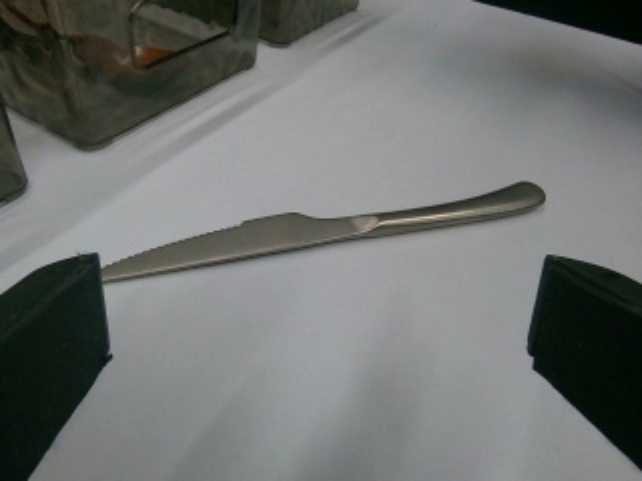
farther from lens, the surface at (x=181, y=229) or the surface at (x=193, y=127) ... the surface at (x=193, y=127)
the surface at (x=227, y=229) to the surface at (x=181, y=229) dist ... 0.020 metres
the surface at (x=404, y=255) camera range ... 0.198 metres
